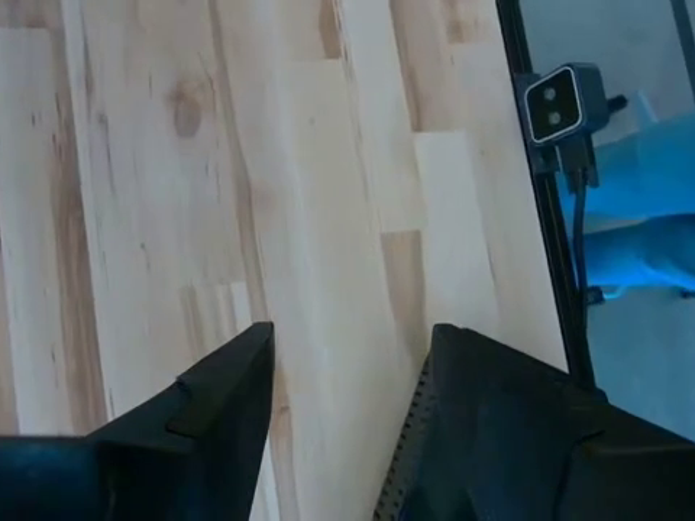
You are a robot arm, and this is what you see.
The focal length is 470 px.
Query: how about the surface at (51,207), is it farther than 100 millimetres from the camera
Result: yes
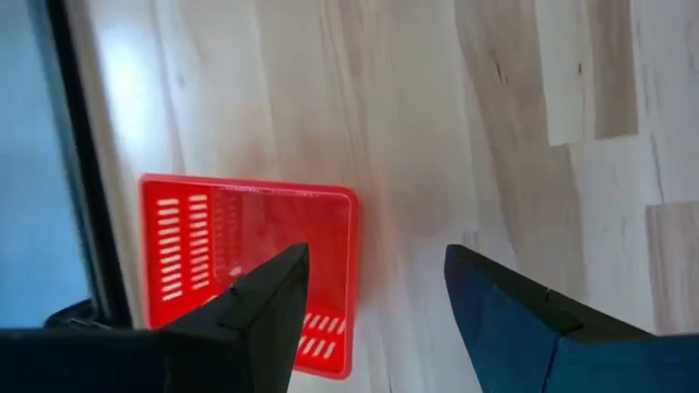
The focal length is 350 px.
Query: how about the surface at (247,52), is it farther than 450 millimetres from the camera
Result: no
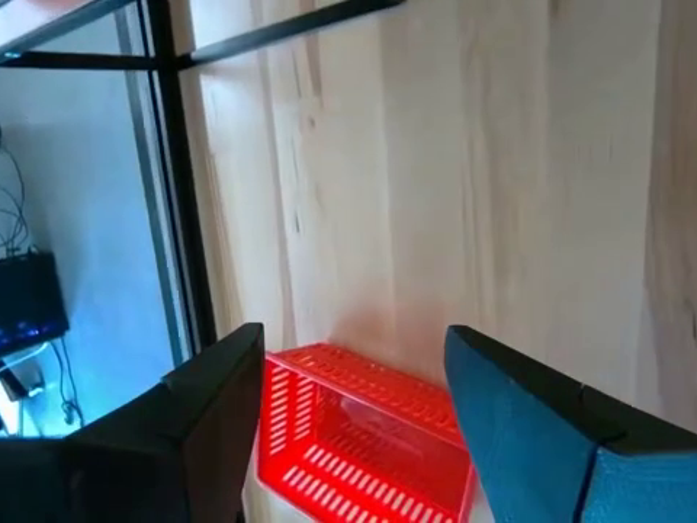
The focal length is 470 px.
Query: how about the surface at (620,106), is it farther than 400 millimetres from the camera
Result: no
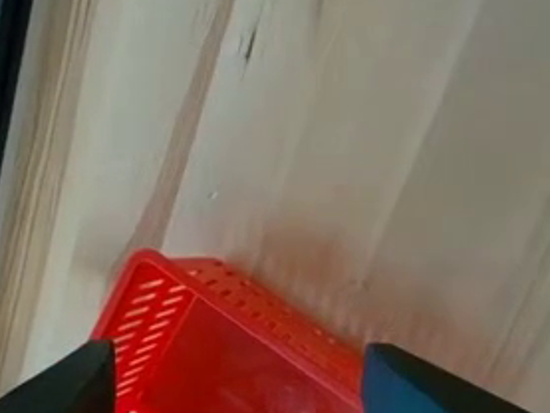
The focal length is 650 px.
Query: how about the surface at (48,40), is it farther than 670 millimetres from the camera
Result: no
